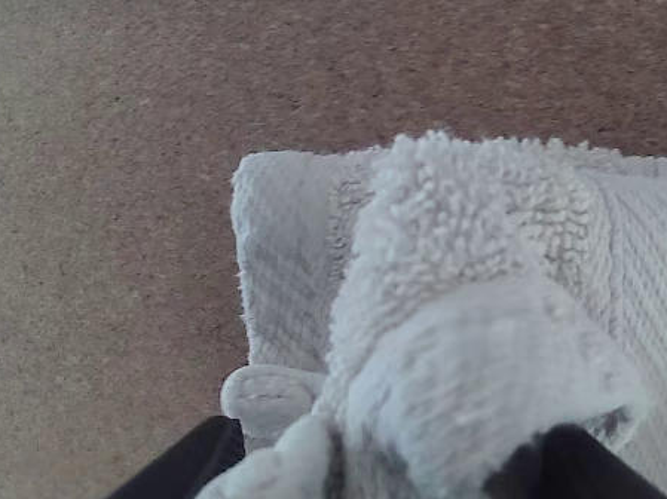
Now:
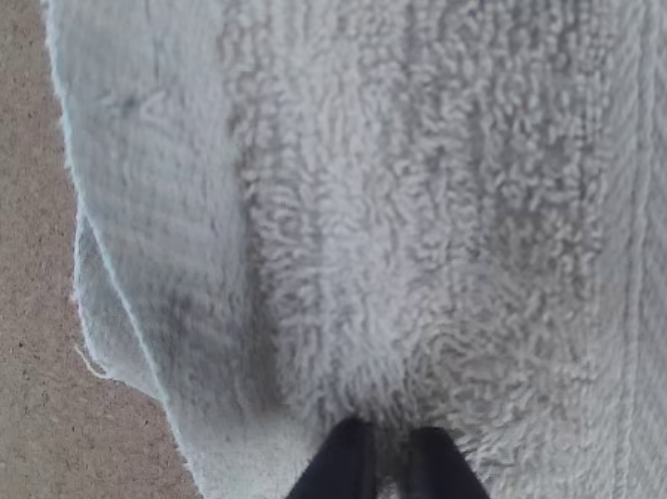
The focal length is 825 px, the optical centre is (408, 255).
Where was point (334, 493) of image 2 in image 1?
on the gripper
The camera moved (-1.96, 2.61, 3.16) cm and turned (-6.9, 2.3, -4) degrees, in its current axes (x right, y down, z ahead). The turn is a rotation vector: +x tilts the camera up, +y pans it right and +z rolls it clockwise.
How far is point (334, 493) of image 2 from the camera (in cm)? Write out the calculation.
Match in image 1: it moves with the camera, so can't triangulate
Estimated depth ≈ 7.2 cm
